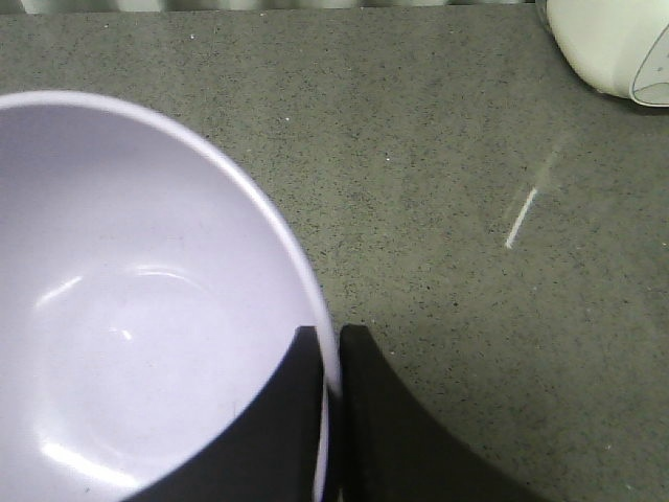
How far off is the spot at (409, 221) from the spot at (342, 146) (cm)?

11.4 cm

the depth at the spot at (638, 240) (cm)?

48.8 cm

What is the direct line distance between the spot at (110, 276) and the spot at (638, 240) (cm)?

47.8 cm

